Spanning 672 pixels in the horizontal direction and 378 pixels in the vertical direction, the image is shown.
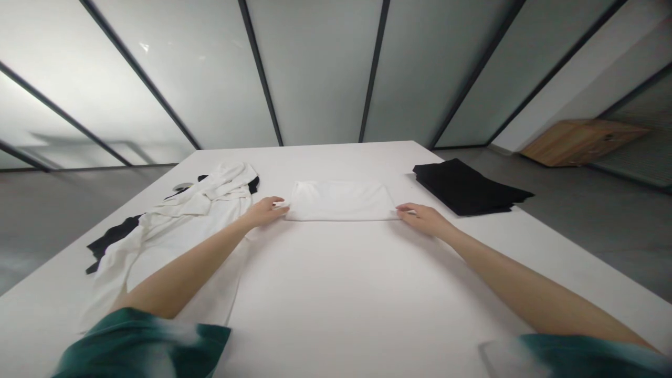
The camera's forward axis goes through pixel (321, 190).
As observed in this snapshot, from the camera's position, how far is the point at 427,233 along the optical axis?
36.5cm

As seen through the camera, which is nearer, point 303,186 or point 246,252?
point 246,252

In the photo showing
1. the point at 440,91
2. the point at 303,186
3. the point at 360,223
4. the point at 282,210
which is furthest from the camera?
the point at 440,91

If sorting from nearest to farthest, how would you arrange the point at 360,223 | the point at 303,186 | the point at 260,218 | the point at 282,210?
the point at 260,218 < the point at 282,210 < the point at 360,223 < the point at 303,186

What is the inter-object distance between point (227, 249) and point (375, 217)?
36.5 centimetres

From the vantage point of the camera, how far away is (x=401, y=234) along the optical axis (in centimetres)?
41.8

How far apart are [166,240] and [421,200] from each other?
71.3 cm

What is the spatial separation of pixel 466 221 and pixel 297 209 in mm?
481

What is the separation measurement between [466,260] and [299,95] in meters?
1.97

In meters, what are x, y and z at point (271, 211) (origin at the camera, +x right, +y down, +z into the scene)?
(-0.118, 0.066, 0.382)

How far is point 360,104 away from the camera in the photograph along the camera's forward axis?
1738 mm

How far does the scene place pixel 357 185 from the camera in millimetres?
553

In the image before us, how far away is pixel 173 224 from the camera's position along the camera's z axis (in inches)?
17.11

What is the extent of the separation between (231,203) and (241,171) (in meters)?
0.21

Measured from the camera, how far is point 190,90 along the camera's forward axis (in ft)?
5.07

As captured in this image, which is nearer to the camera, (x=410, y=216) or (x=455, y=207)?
(x=410, y=216)

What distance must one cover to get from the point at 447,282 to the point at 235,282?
16.61 inches

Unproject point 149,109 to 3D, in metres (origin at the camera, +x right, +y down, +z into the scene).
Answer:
(-1.691, -1.047, 1.604)

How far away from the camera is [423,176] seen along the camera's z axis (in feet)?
1.92

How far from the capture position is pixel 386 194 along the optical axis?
52.4 cm

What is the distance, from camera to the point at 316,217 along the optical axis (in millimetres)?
458

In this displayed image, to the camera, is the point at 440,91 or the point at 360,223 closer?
the point at 360,223

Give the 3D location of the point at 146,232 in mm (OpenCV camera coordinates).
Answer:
(-437, 141, 407)
